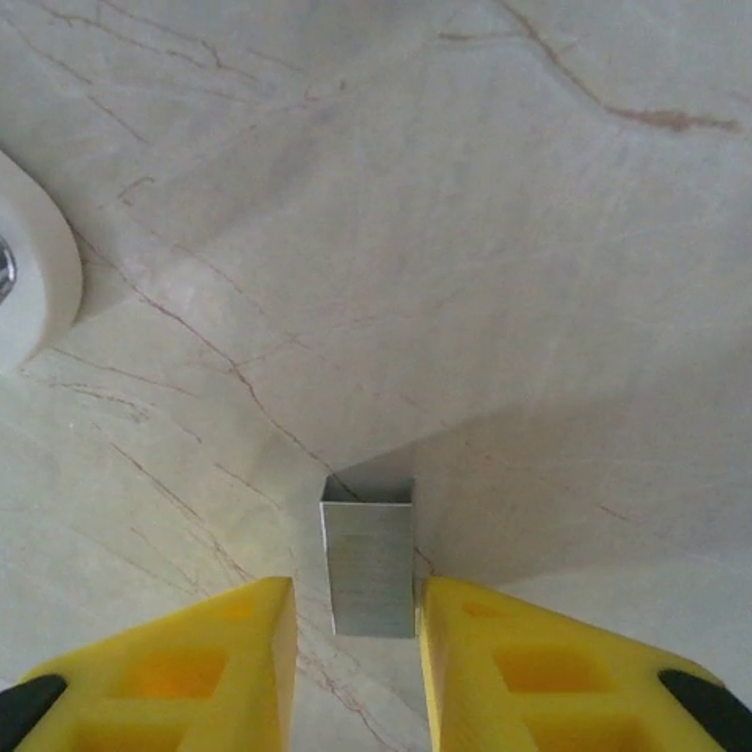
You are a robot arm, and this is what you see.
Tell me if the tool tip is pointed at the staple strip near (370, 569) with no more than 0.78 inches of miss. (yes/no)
yes
